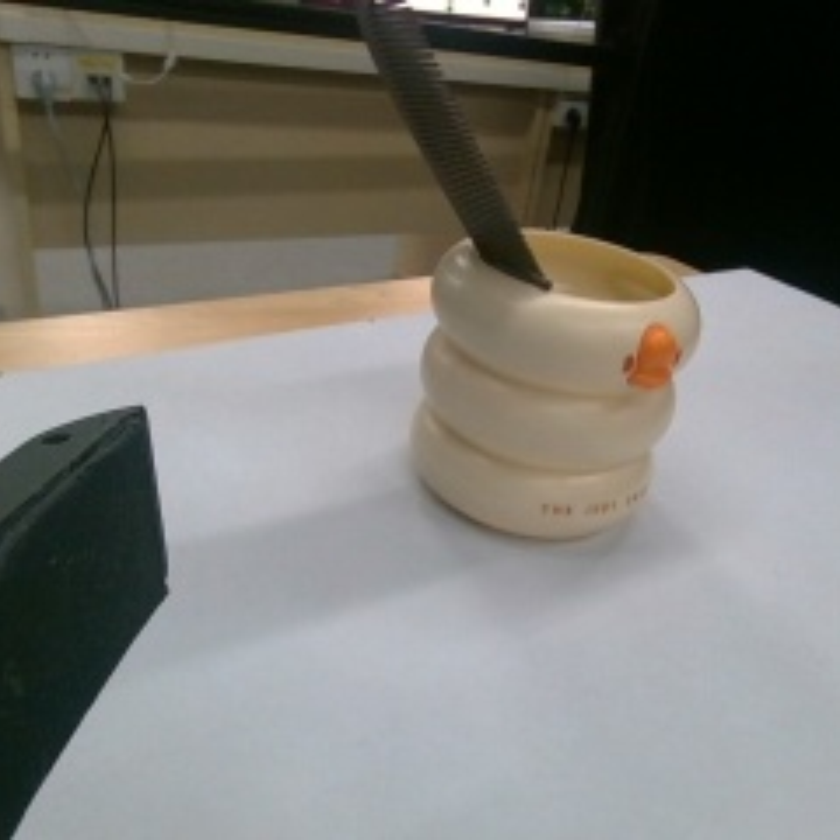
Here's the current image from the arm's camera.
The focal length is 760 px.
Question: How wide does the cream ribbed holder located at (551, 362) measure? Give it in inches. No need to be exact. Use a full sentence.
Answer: The real-world width of the cream ribbed holder located at (551, 362) is close to 4in.

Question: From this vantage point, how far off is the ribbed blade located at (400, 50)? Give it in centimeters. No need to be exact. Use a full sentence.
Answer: The ribbed blade located at (400, 50) appears at a camera distance of 23cm.

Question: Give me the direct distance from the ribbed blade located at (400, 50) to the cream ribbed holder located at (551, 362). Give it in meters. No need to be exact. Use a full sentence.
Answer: The distance of the ribbed blade located at (400, 50) from the cream ribbed holder located at (551, 362) is about 0.11m.

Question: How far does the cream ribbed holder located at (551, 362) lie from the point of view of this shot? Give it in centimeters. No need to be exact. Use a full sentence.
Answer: The cream ribbed holder located at (551, 362) lies at roughly 26cm from the camera.

